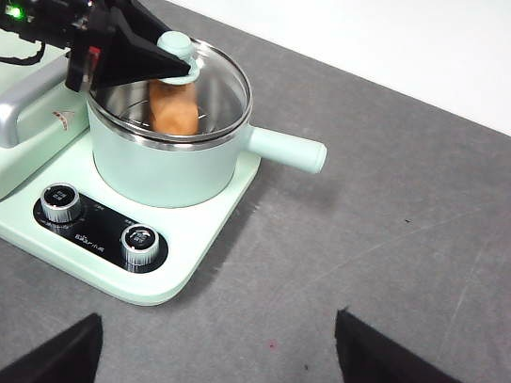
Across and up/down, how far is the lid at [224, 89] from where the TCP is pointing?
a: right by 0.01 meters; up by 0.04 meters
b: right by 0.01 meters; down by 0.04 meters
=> a
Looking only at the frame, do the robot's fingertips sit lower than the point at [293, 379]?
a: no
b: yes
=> a
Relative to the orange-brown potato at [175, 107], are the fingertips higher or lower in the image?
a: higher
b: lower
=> b
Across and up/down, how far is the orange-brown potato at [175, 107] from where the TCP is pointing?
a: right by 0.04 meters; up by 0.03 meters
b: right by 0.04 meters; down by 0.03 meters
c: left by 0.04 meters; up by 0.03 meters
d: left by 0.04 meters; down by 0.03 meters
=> c
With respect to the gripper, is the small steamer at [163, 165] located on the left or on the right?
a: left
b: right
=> a
